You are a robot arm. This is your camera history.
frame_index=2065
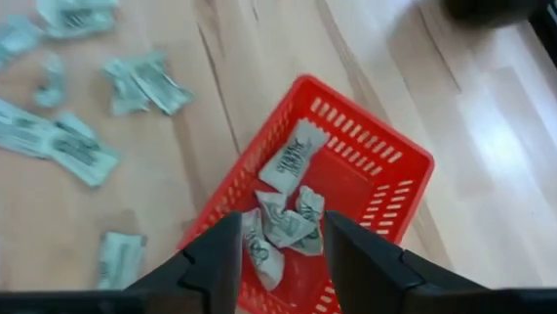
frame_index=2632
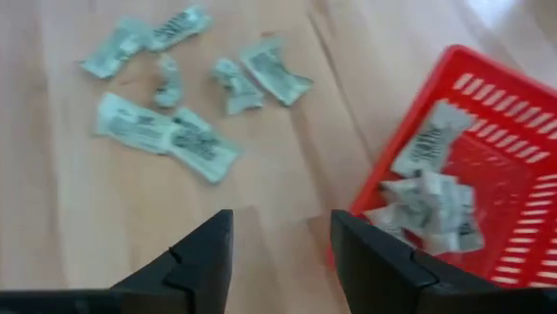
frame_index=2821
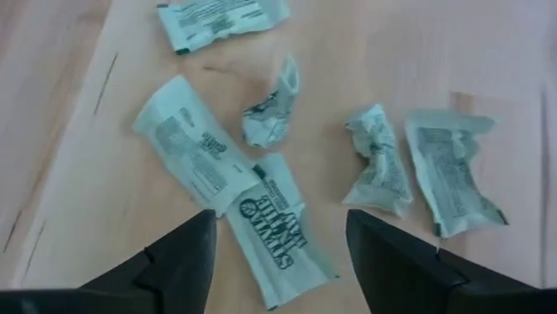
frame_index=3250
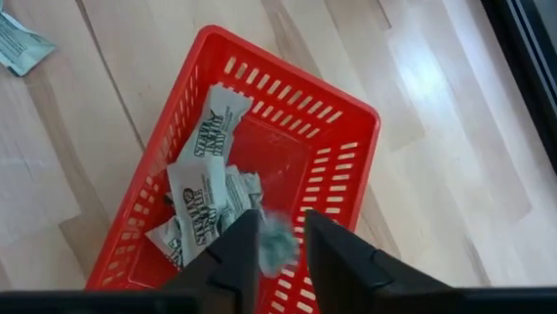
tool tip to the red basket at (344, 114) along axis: 9 centimeters
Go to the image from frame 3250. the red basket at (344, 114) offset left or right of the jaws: right: 4 centimeters
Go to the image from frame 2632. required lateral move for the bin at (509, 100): right
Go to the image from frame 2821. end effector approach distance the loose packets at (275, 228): 2 centimeters
